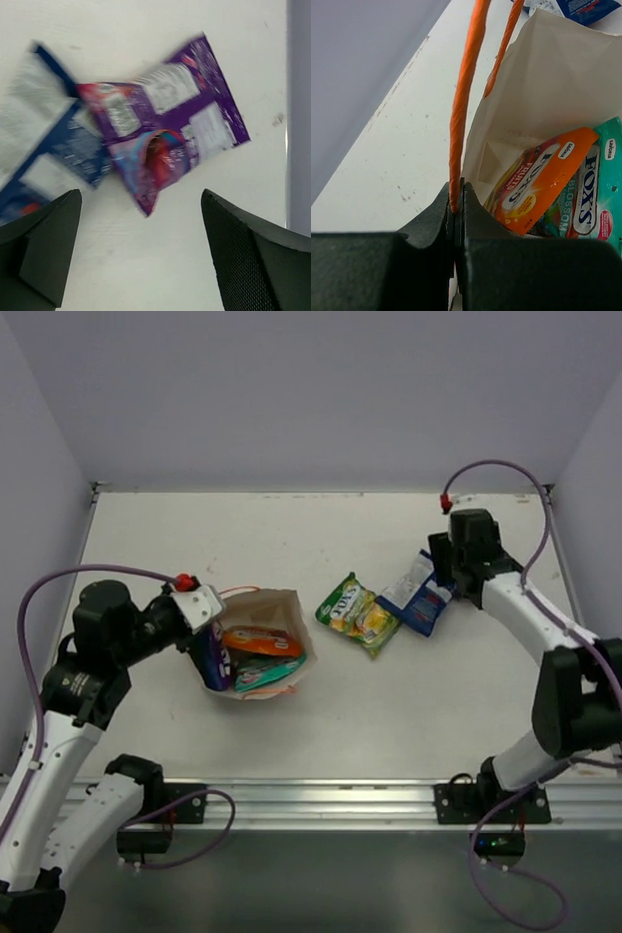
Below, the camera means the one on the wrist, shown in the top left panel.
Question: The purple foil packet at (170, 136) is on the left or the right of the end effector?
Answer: Right

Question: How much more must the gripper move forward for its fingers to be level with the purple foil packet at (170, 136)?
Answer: 9.1 cm

